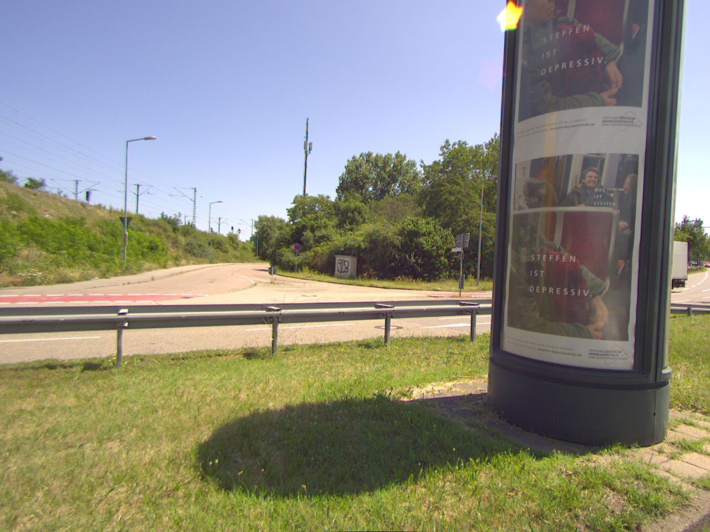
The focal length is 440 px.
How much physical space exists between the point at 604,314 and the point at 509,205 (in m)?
1.15

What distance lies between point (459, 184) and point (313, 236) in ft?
56.1

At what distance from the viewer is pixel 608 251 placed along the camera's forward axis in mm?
3292

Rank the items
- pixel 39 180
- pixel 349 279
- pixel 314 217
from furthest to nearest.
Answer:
1. pixel 39 180
2. pixel 314 217
3. pixel 349 279

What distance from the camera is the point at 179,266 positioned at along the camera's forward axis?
134ft

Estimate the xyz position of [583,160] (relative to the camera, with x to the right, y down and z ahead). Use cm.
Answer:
(179, -79, 332)

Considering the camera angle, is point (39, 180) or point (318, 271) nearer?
point (318, 271)

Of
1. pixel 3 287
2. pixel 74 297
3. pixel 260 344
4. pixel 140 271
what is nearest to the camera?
pixel 260 344

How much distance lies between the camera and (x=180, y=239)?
6221cm

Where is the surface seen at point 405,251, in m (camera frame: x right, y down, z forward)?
(4.44, -1.23, 37.51)

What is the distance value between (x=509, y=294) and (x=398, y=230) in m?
35.2

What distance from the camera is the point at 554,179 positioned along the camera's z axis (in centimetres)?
338

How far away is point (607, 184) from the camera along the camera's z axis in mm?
3267

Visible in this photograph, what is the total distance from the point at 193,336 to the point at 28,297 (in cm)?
1109

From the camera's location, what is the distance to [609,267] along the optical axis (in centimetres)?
325

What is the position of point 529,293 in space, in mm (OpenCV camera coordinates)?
(1444, 216, 3530)

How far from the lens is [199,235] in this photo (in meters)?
77.5

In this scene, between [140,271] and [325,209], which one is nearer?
[140,271]

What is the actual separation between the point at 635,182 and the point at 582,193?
392mm

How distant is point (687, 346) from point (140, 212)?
63.8 meters

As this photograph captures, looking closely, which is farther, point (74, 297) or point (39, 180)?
point (39, 180)

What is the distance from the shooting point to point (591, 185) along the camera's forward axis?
3315 millimetres

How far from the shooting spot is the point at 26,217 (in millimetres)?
27540
